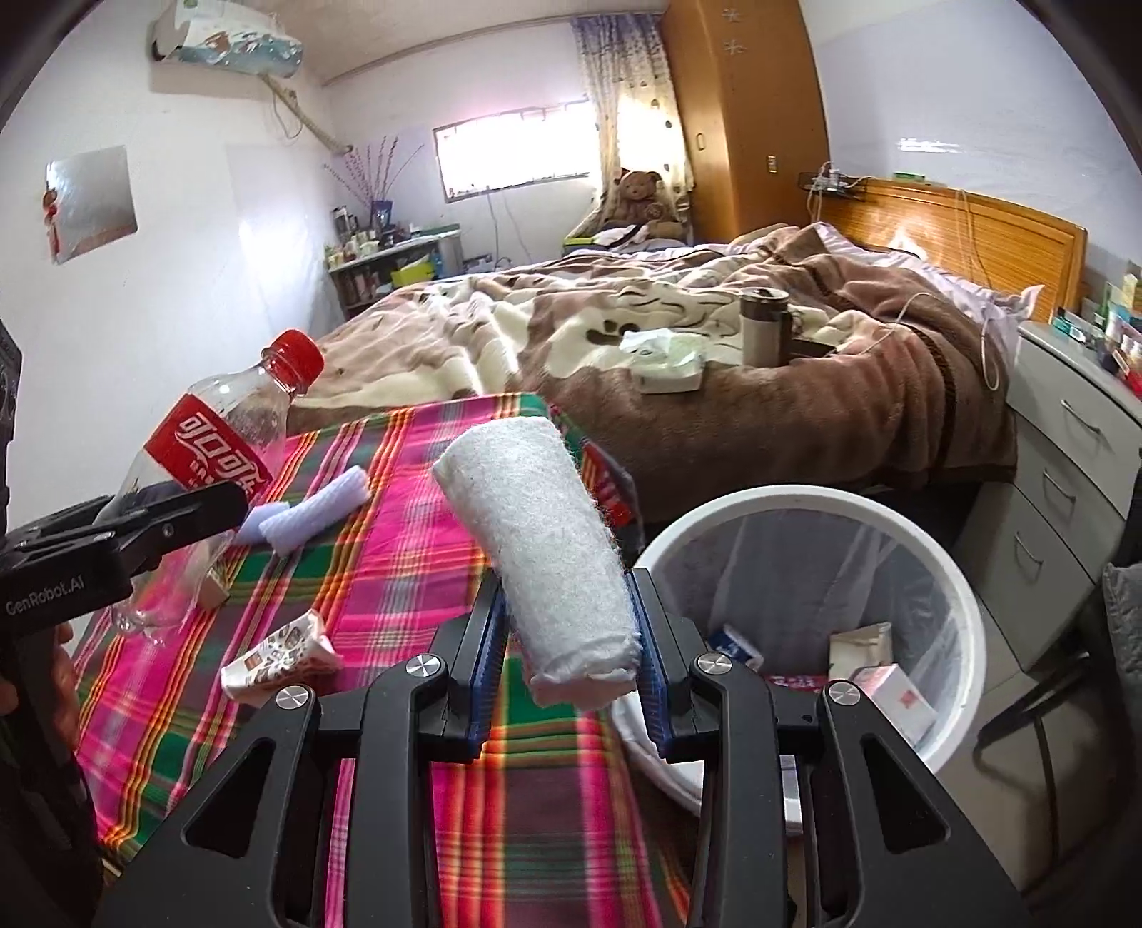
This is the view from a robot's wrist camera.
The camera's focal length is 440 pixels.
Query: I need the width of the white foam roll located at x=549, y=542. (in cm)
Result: 3.1cm
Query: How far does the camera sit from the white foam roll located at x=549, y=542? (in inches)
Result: 4.3in
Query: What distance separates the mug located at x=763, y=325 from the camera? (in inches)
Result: 24.2in
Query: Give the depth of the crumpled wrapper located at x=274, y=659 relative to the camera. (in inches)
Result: 8.4in
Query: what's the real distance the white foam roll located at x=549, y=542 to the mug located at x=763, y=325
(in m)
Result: 0.650m
